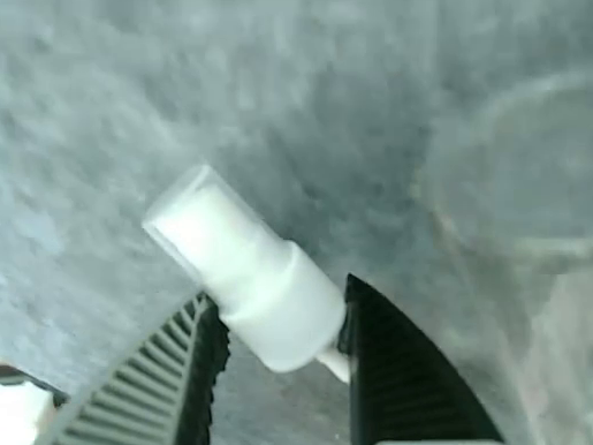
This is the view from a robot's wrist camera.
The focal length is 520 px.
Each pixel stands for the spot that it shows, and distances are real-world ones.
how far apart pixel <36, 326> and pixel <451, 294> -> Approximately 13.3cm.
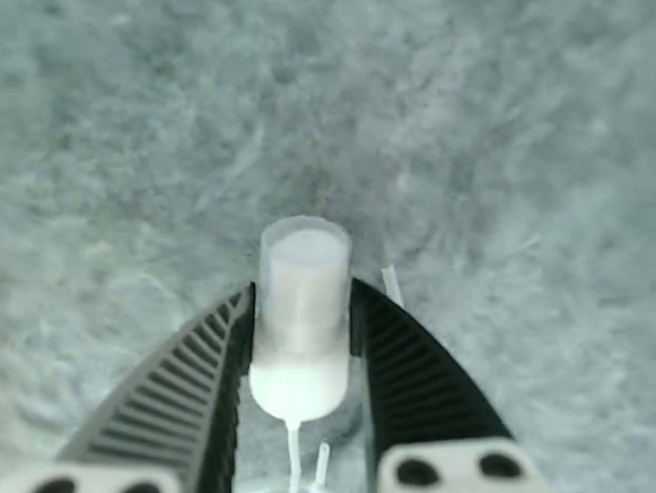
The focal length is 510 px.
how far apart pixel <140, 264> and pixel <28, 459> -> Approximately 9.2cm.
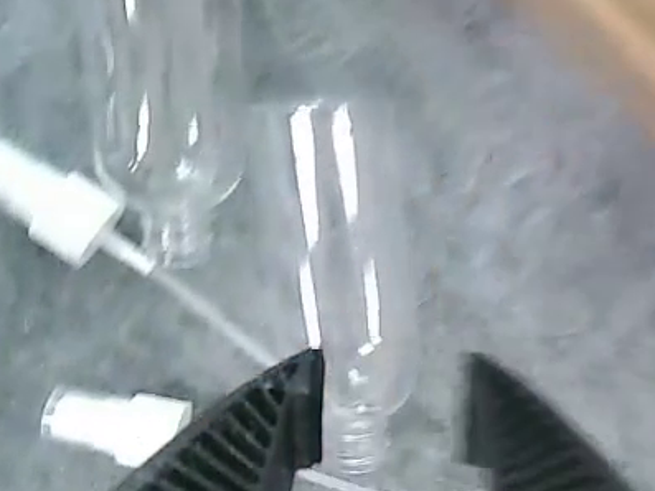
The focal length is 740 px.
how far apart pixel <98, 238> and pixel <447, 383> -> Approximately 11.9cm.
